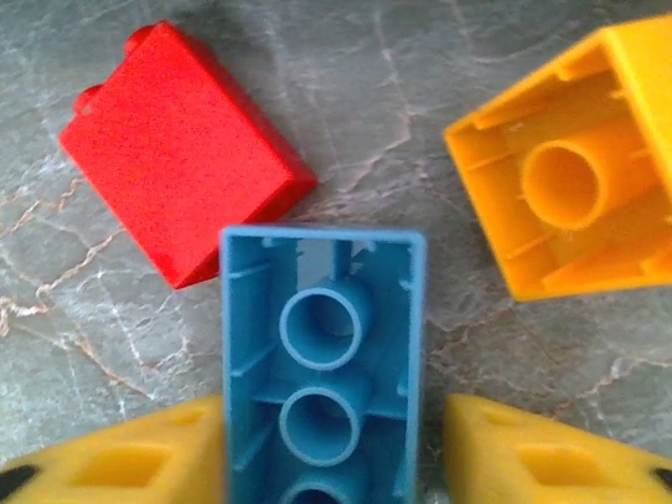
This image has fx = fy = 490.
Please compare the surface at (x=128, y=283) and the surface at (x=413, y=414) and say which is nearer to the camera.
The surface at (x=413, y=414)

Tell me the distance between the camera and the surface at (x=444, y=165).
3.6 in

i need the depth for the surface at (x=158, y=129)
3.4 in

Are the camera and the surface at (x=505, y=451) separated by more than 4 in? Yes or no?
No

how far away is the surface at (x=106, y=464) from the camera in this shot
2.8 in

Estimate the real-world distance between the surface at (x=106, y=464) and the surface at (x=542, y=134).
3.4 in

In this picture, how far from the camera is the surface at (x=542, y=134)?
3.2 in

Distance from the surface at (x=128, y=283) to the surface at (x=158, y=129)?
1.6 in

